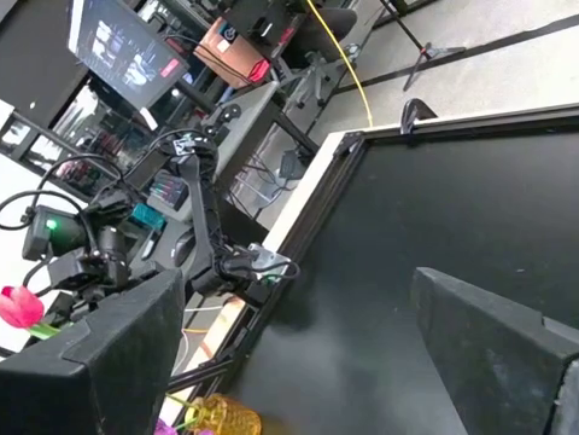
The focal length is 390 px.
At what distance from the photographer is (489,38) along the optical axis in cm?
219.8

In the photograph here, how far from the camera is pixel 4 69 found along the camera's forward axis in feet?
9.776

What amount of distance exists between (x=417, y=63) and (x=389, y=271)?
2376 millimetres

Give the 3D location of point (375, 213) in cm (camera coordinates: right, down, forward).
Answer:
(14.5, -0.7, 67.2)

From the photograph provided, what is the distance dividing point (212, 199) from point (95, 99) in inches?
128.13

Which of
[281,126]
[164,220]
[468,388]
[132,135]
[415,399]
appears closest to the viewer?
[468,388]

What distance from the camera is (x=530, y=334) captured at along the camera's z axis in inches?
2.76

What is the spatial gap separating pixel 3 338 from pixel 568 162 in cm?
362.3

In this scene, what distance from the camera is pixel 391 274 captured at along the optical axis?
0.563m

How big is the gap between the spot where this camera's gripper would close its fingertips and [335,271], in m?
0.564

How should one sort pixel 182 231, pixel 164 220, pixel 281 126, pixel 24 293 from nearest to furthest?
pixel 24 293, pixel 182 231, pixel 164 220, pixel 281 126

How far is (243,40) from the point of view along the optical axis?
2.263 m

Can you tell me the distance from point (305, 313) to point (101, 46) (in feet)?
3.170

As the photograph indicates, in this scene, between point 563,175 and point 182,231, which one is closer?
point 563,175

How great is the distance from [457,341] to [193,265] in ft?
2.115

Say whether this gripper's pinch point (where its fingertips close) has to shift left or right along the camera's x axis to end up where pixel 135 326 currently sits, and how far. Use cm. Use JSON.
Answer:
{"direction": "left", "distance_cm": 3.4}

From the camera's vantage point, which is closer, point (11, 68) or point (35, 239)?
point (35, 239)

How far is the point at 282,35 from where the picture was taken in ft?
7.557

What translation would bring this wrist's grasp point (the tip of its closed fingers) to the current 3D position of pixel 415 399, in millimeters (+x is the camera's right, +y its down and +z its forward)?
(133, 180, 323)

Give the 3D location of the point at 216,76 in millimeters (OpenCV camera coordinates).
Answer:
(-490, -941, 2589)

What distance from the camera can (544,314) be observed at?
0.385 meters

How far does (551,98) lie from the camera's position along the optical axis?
5.380 ft

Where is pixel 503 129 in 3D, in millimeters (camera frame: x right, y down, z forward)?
(293, -120, 548)

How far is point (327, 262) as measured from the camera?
0.698 meters

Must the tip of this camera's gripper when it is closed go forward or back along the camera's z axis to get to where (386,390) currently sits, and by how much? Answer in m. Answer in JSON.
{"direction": "forward", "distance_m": 0.357}

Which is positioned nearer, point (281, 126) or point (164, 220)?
point (164, 220)

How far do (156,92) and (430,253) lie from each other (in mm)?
952
